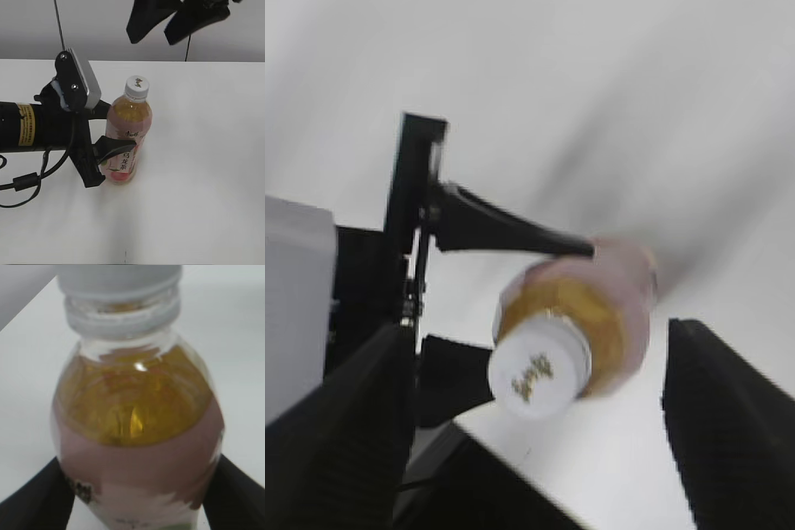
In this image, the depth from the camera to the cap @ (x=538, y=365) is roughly 18.6 cm.
